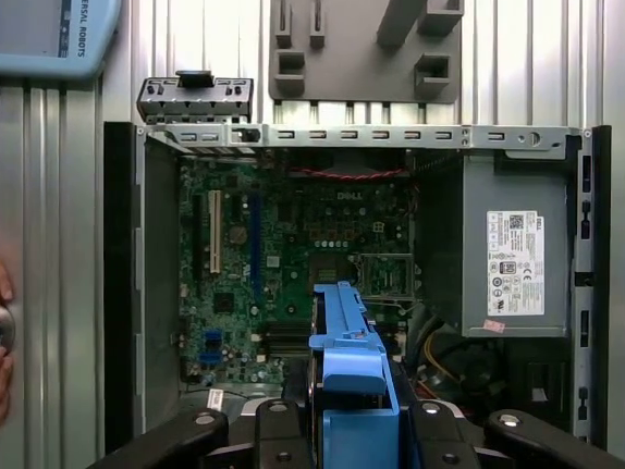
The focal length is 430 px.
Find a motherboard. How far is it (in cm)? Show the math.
Position in the image: (268, 234)
Edges: (180, 274), (415, 274)
Apparent size = 415 - 180 = 235 px
Real size ~ 24.5 cm
Distance = focal length * real size / apparent size = 430 * 24.5 / 235 = 44.8 cm
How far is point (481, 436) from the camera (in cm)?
10.5
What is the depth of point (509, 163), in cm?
31.3
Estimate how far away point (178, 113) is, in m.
0.344
